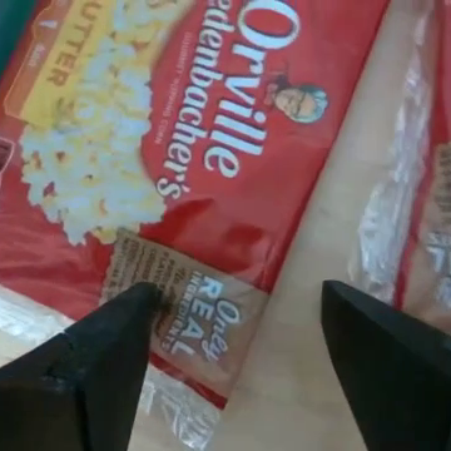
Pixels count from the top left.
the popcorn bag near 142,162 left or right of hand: left
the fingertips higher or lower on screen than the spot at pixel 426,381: higher
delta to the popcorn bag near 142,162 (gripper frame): left by 2.5 cm, up by 3.4 cm, forward by 1.4 cm
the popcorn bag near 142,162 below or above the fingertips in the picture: above
